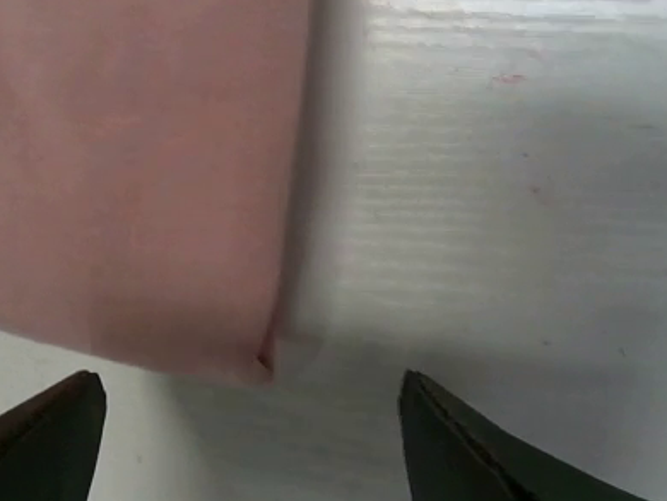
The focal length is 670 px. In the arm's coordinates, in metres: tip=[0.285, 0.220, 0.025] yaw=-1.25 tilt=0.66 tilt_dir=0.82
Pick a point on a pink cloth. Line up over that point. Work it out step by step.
Pink cloth: pixel (16, 108)
Spot straight below the gripper: (272, 371)
Gap right in the picture: about -0.066 m
Gap up in the picture: about 0.059 m
Picture right, in the arm's axes = (cos(yaw), sin(yaw)) = (cos(-1.25), sin(-1.25)) = (0.315, -0.949)
Picture up, in the arm's axes = (-sin(yaw), cos(yaw)) = (0.949, 0.315)
Move = gap right * picture right + gap up * picture up = -0.066 * (0.315, -0.949) + 0.059 * (0.949, 0.315) = (0.035, 0.081) m
New position = tip + move = (0.285, 0.220) + (0.035, 0.081) = (0.320, 0.301) m
Distance to move = sqrt(0.035^2 + 0.081^2) = 0.088 m
Lined up already (within 0.02 m)? 0.088 >= 0.02, so no
